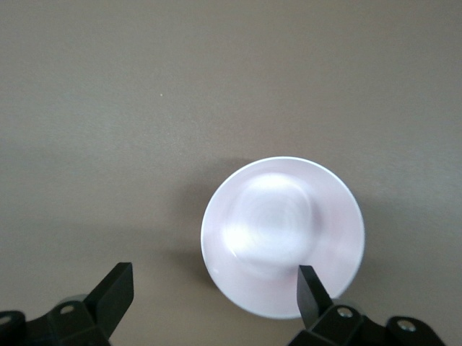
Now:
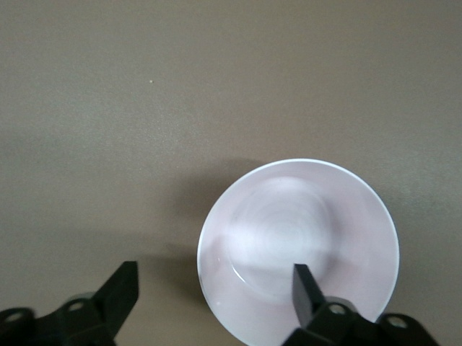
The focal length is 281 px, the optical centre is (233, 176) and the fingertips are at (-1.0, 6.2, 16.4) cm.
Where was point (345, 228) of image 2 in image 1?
[324, 218]
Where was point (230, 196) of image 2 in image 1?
[226, 189]
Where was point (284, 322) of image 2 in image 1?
[274, 293]
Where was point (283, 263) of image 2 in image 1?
[272, 247]
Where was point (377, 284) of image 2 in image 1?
[347, 264]
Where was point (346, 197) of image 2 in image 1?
[323, 190]
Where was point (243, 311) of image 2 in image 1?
[240, 284]
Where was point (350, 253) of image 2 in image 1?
[327, 241]
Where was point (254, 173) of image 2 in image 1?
[246, 168]
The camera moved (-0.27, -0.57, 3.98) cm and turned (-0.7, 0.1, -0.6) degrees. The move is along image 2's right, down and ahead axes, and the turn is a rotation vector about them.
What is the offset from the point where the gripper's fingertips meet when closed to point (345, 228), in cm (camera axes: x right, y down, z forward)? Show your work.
In image 1: (324, 218)
Lens distortion: small
Without the rotation = (324, 218) rotated by (0.7, -0.1, 0.6) degrees = (323, 215)
Disparity in x = 323 - 345 = -22 px
Pixels from centre = 323 - 233 = 90 px
Depth = (focal length × move right - pixels from centre × move ahead) / disparity = (281 × (-0.27) - 90 × 3.98) / (-22) = (-75.87 - 358.2) / (-22) = -434.07 / (-22) = 19.7 cm
Right of the camera = (x - centre x) × depth / focal length = (345 - 233) × 19.7 / 281 = 7.9 cm
Down from the camera = (y - centre y) × depth / focal length = (228 - 176) × 19.7 / 281 = 3.6 cm
Offset = (right, down, depth) - fingertips = (7.9, 3.6, 19.7) - (-1.0, 6.2, 16.4) = (8.9, -2.6, 3.3) cm
Between the fingers? no
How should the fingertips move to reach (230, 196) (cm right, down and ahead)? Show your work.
In image 1: (226, 189)
Lens distortion: small, but the shift is too small to rely on once the turn is undone
Estimated depth ≈ 18.4 cm
Right of the camera = (x - centre x) × depth / focal length = (230 - 233) × 18.4 / 281 = -0.2 cm
Down from the camera = (y - centre y) × depth / focal length = (196 - 176) × 18.4 / 281 = 1.3 cm
Offset = (right, down, depth) - fingertips = (-0.2, 1.3, 18.4) - (-1.0, 6.2, 16.4) = (0.8, -4.9, 2.0) cm
Between the fingers? no
